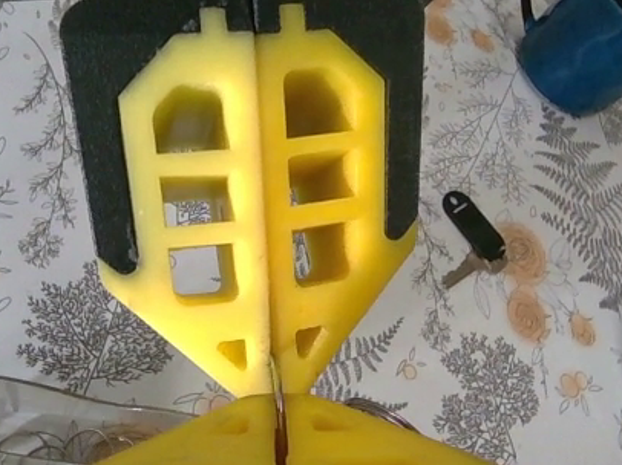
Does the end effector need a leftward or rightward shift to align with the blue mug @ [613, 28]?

right

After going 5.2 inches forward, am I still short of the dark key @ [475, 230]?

yep

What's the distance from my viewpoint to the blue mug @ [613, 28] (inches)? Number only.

14.8

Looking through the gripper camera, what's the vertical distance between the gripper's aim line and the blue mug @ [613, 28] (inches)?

0.3 up

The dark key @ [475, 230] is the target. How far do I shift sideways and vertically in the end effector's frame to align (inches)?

4.8 to the right, 3.8 down

